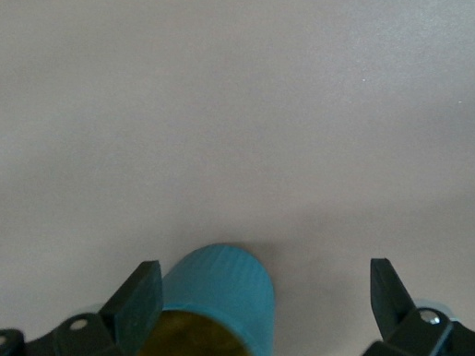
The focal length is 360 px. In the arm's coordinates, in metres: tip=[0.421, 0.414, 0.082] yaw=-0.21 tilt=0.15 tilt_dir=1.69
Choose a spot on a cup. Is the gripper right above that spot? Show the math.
Cup: pixel (220, 294)
Spot straight below the gripper: (279, 225)
Offset right in the picture ≈ -0.027 m
Offset up in the picture ≈ -0.022 m
Picture right, in the arm's axes = (cos(yaw), sin(yaw)) = (cos(-0.21), sin(-0.21)) = (0.978, -0.208)
Picture up, in the arm's axes = (-sin(yaw), cos(yaw)) = (0.208, 0.978)
Move = offset right * picture right + offset up * picture up = -0.027 * (0.978, -0.208) + (-0.022) * (0.208, 0.978) = (-0.031, -0.016) m
New position = tip + move = (0.421, 0.414) + (-0.031, -0.016) = (0.390, 0.398) m
Length of the move = sqrt((-0.031)^2 + (-0.016)^2) = 0.035 m
Lined up (within 0.02 m)? 0.035 >= 0.02, so no
